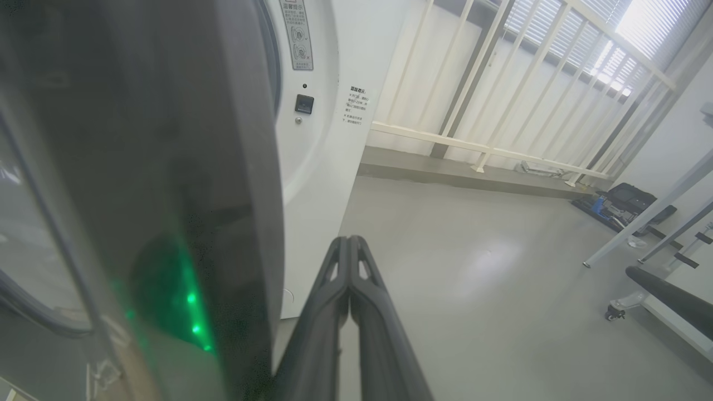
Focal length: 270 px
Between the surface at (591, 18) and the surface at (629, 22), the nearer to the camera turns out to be the surface at (591, 18).
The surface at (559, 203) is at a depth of 1.74 m.
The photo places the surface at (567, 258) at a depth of 1.13 m.
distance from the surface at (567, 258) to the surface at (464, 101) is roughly 0.81 m
